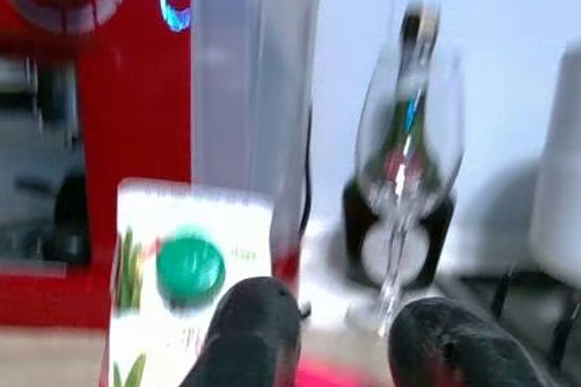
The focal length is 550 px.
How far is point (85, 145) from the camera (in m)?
0.335
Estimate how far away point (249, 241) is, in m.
0.232
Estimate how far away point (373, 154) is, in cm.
42.4
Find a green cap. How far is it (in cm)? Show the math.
Position in the image: (190, 263)
Edge pixels: (190, 236), (190, 305)
Span in pixels = 305 - 236 = 69 px
Physical span ~ 2.8 cm
Depth = focal length * physical span / span in pixels = 550 * 2.8 / 69 = 22.3 cm
